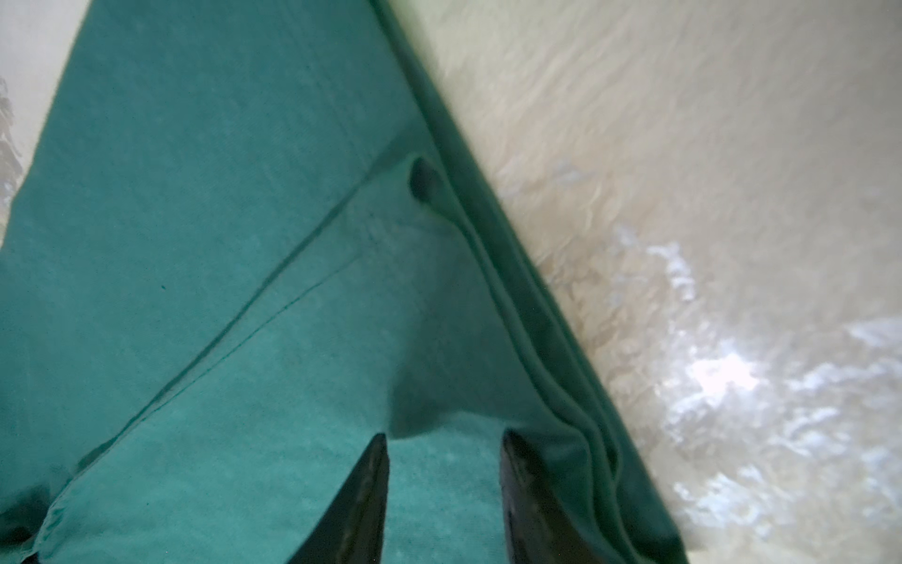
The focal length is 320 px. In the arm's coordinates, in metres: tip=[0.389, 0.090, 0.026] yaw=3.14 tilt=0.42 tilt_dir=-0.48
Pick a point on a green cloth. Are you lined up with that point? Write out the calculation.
Green cloth: at (270, 285)
Going straight down, the gripper lands at: (449, 445)
Gap right in the picture: about -0.057 m
Gap up in the picture: about 0.045 m
Picture right, in the arm's axes = (cos(yaw), sin(yaw)) = (cos(3.14), sin(3.14)) = (-1.000, 0.002)
Picture up, in the arm's axes = (-sin(yaw), cos(yaw)) = (-0.002, -1.000)
Move = gap right * picture right + gap up * picture up = -0.057 * (-1.000, 0.002) + 0.045 * (-0.002, -1.000) = (0.057, -0.045) m
New position = tip + move = (0.389, 0.090) + (0.057, -0.045) = (0.446, 0.045) m
Length of the move = sqrt(0.057^2 + (-0.045)^2) = 0.073 m
Lined up (within 0.02 m)? 0.073 >= 0.02, so no
